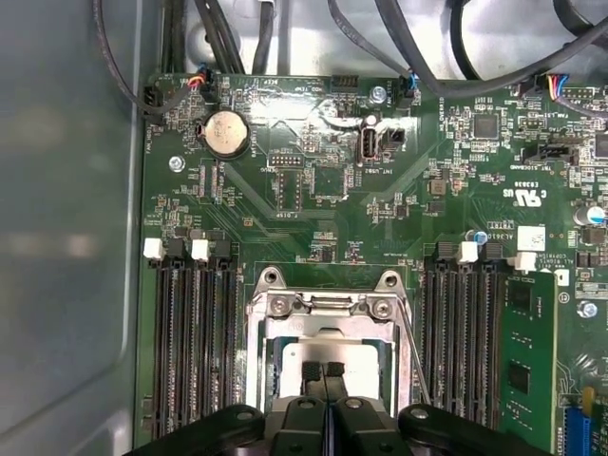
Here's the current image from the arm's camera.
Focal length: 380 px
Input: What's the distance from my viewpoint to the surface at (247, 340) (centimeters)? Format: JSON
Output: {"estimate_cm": 17.4}
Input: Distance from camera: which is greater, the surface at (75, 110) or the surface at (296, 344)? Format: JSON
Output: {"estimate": "surface at (296, 344)"}
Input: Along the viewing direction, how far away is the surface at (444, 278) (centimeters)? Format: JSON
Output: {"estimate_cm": 17.3}
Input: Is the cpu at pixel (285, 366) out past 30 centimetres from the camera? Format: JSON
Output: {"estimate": false}
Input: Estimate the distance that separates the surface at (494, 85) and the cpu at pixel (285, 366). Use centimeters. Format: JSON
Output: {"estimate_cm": 15.9}
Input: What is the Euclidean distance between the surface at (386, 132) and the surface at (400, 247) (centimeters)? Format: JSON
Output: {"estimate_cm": 5.3}
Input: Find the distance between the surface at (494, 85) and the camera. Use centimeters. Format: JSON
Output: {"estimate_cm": 17.0}
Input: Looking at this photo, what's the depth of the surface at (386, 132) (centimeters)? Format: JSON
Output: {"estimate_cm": 17.1}
